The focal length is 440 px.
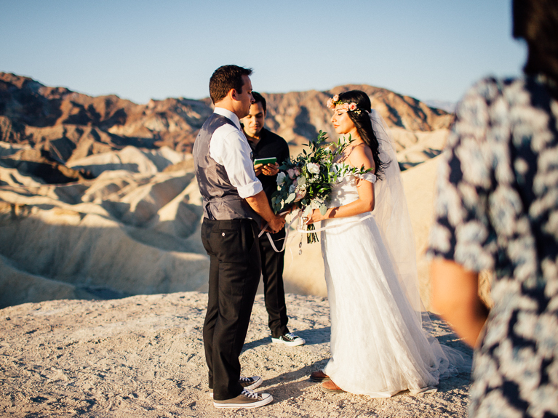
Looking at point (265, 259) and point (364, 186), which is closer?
point (364, 186)

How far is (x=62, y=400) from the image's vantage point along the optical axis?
328cm

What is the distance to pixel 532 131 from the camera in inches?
37.8

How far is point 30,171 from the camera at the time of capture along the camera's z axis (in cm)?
3337

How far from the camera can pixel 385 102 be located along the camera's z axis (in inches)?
2596

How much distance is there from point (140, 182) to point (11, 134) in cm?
3857

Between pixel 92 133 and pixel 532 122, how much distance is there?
61.5 m

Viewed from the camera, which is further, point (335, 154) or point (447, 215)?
point (335, 154)

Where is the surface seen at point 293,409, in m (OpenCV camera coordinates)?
(0.10, 1.37, 3.02)

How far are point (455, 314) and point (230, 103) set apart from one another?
214 centimetres

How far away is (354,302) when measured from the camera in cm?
299

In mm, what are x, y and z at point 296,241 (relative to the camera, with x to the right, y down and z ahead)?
(545, 1046, 14114)

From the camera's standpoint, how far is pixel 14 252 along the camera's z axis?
63.3 ft

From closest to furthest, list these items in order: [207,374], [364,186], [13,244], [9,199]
[364,186] → [207,374] → [13,244] → [9,199]

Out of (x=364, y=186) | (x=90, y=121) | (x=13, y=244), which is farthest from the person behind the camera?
(x=90, y=121)

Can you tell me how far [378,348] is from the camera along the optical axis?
2948mm

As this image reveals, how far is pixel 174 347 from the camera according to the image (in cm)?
430

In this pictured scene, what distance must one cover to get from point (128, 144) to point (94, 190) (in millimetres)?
33289

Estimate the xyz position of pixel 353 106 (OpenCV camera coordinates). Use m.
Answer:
(0.52, -0.72, 3.09)

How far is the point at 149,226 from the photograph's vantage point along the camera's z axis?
72.9 ft

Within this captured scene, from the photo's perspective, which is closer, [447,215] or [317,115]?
[447,215]

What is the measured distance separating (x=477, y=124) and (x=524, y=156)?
123mm

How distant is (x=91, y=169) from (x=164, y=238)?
2847 centimetres
